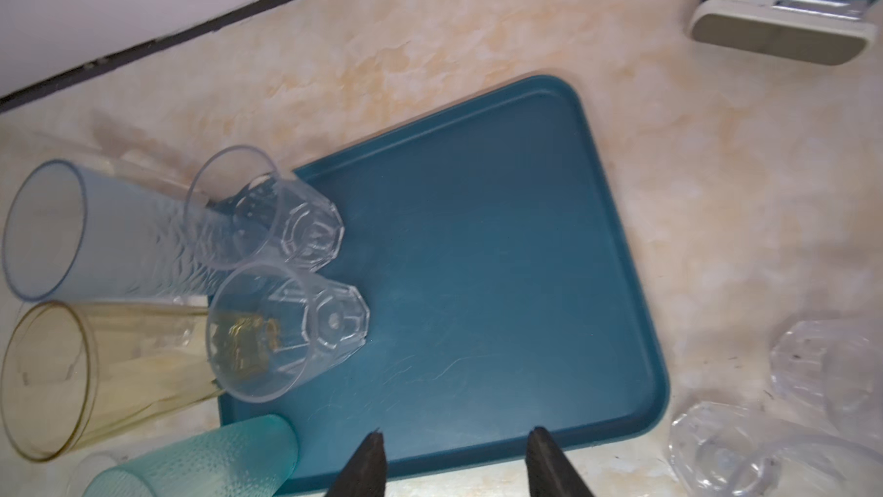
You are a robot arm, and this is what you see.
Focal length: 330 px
Q1. How far back from the lens is the dark blue tray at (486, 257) (meters)? No need to be exact.
A1. About 0.28 meters

Q2. Relative to my gripper, is the dark blue tray on the left or the right?
A2. Right

